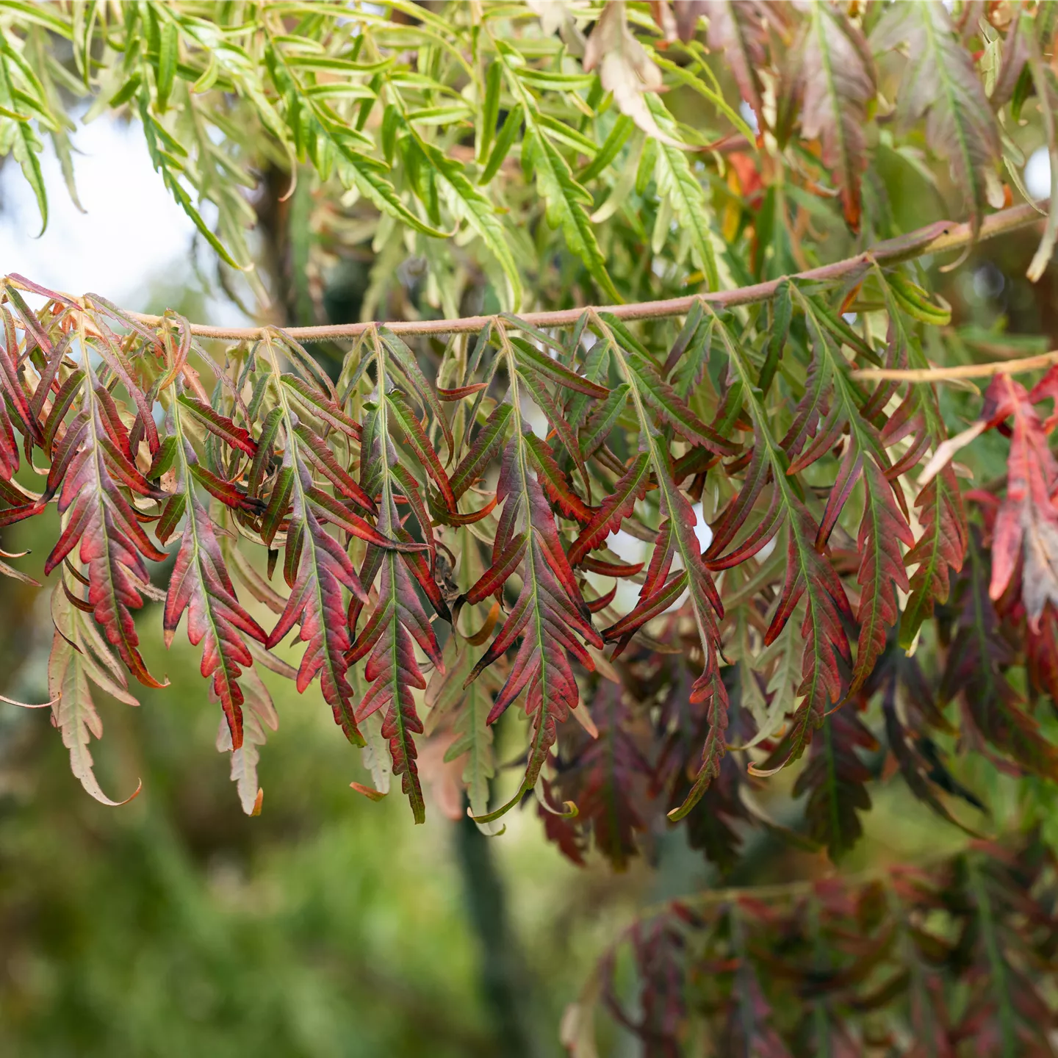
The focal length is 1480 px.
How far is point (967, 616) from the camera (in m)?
0.40
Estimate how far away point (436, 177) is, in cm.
40.1
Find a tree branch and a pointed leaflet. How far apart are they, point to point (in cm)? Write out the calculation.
Tree branch: pixel (675, 304), depth ~ 35.6 cm
Pointed leaflet: pixel (668, 544), depth ~ 32.1 cm
Offset across the image ~ 5.8 cm
Depth offset = 35.6 - 32.1 = 3.5 cm
Distance = sqrt(offset across the image**2 + depth offset**2) = sqrt(5.8**2 + 3.5**2) = 6.8 cm
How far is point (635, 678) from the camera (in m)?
0.46
